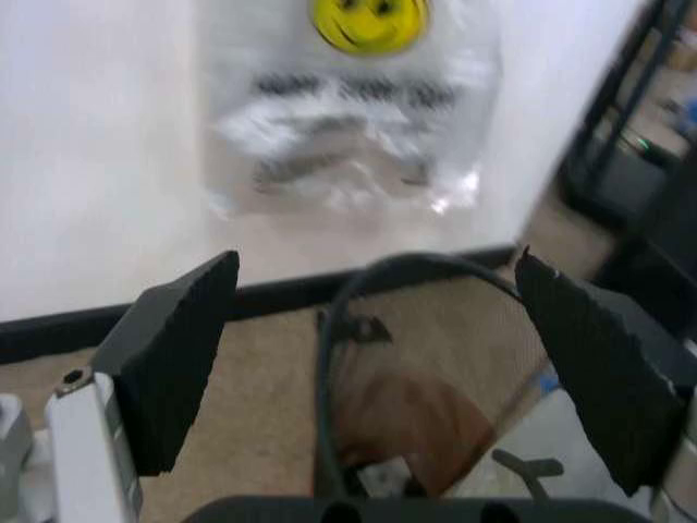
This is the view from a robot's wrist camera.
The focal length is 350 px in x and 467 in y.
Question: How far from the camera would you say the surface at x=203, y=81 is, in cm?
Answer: Maybe 29.6 cm.

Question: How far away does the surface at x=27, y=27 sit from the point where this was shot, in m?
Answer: Around 0.280 m.

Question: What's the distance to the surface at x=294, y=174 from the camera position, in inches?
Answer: Its depth is about 14.6 in.

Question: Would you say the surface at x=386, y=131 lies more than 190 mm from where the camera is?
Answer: Yep.

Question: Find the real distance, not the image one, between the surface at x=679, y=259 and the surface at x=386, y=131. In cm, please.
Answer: They're about 60.9 cm apart.

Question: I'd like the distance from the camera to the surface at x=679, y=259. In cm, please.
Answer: Somewhere near 62.7 cm.

